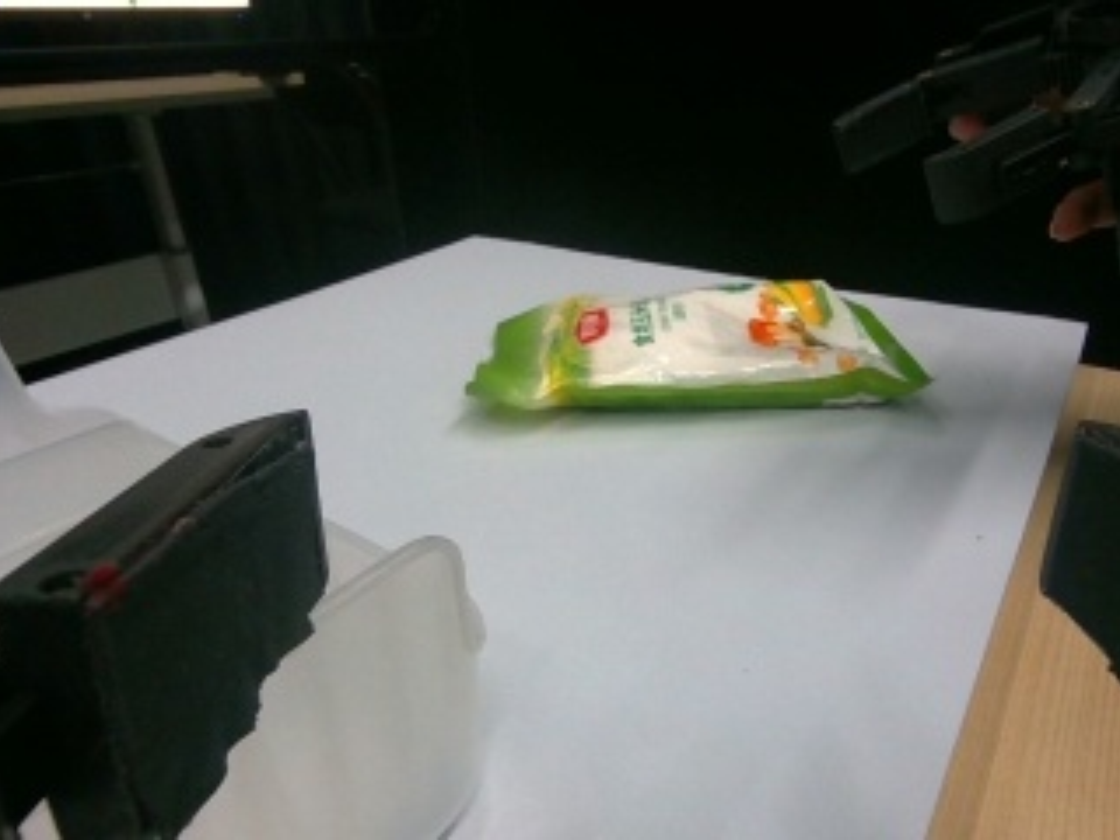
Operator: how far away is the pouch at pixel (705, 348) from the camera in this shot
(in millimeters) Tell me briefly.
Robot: The pouch at pixel (705, 348) lies at roughly 385 mm from the camera.
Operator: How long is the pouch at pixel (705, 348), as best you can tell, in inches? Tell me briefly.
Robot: In real life, the pouch at pixel (705, 348) is about 8 in long.
